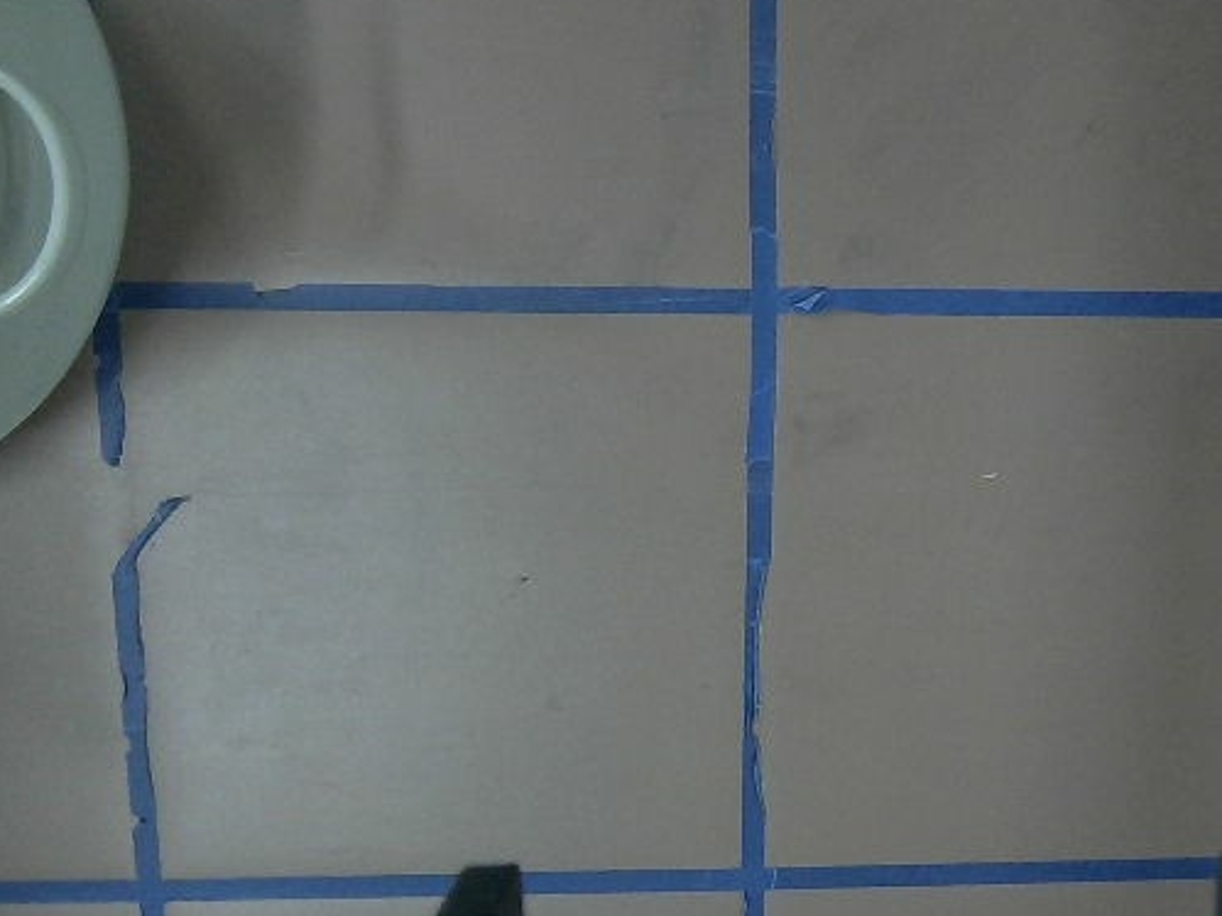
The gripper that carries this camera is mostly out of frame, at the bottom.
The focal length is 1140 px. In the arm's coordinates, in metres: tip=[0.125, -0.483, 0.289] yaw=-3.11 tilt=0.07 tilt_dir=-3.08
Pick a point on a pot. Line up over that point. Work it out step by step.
Pot: at (45, 339)
Spot straight below the gripper: (762, 547)
Error right in the picture ≈ -0.238 m
Error up in the picture ≈ 0.086 m
Picture right, in the arm's axes = (cos(yaw), sin(yaw)) = (cos(-3.11), sin(-3.11)) = (-1.000, -0.032)
Picture up, in the arm's axes = (-sin(yaw), cos(yaw)) = (0.032, -1.000)
Move = error right × picture right + error up × picture up = -0.238 × (-1.000, -0.032) + 0.086 × (0.032, -1.000) = (0.241, -0.078) m
New position = tip + move = (0.125, -0.483) + (0.241, -0.078) = (0.366, -0.561) m
Length of the move = √(0.241² + (-0.078)²) = 0.253 m
Lined up already (within 0.02 m)? 0.253 ≥ 0.02, so no
